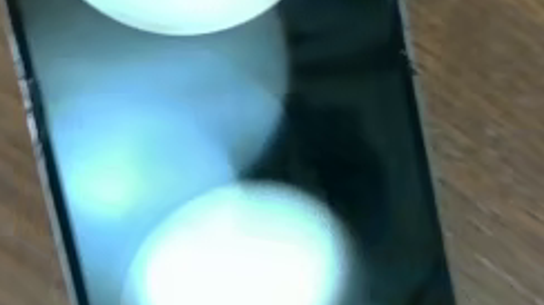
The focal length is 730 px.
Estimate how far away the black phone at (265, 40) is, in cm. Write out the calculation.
Physical size ≈ 7.6 cm
Endpoints: (24, 86), (401, 15)
Apparent size = √((401 - 24)² + (86 - 15)²) = 384 px
Depth = focal length × physical size / apparent size = 730 × 7.6 / 384 = 14.4 cm
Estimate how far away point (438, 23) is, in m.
0.154
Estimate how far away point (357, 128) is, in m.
0.146
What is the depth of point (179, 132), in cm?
14.2
